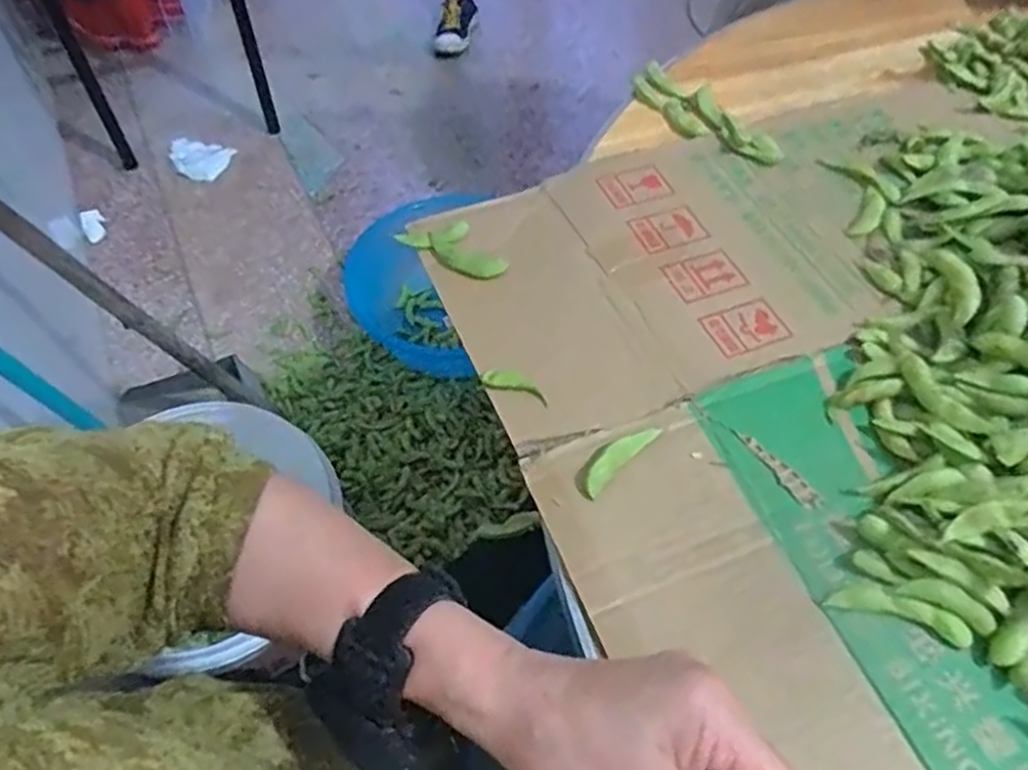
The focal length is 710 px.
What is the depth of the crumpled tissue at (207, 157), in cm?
173.4
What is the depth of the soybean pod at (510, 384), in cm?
45.3
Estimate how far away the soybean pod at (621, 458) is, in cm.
42.1
